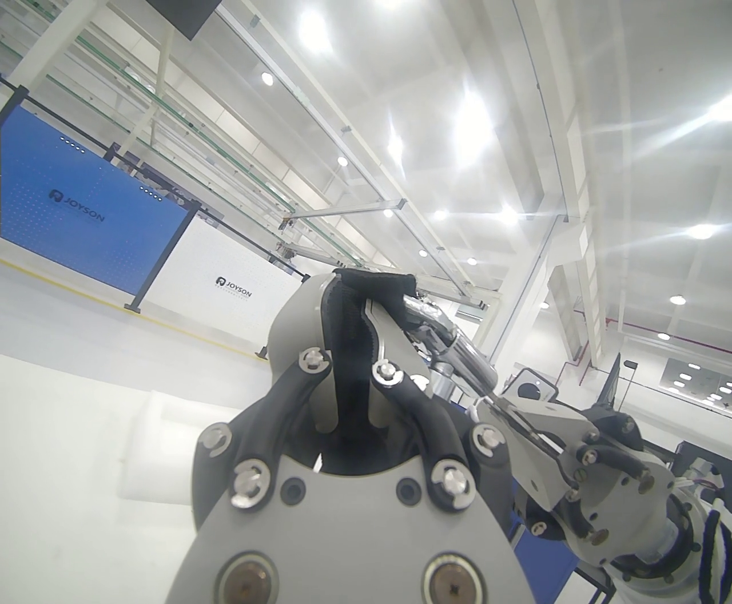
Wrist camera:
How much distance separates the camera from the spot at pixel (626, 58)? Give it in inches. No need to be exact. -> 95
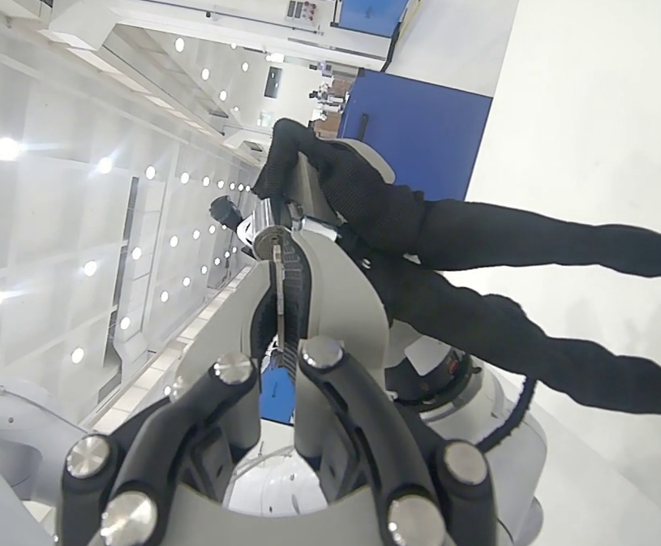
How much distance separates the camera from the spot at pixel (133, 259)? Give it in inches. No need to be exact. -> 201
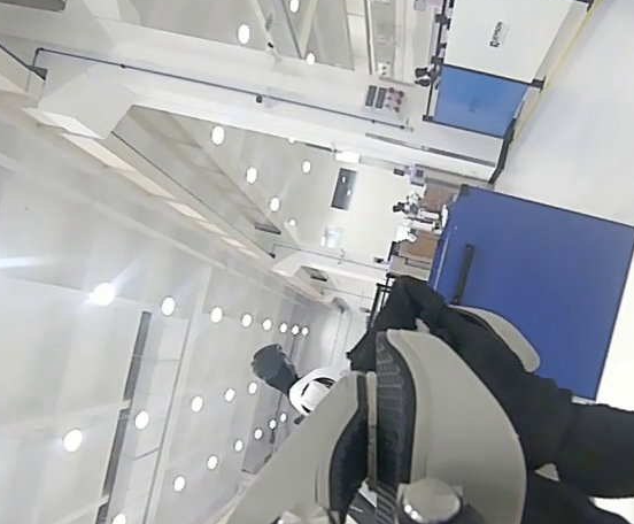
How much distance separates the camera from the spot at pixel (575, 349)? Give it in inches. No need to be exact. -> 45
